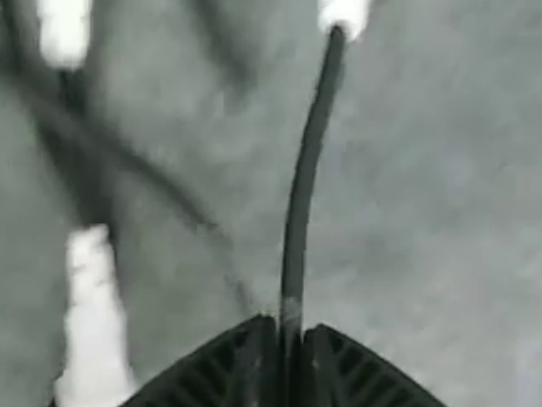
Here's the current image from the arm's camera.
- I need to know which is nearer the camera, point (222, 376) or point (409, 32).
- Point (222, 376).
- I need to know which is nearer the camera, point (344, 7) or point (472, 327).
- Point (344, 7).
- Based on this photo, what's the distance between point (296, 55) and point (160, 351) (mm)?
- ~79 millimetres.
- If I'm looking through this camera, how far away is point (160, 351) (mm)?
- ~187 millimetres.
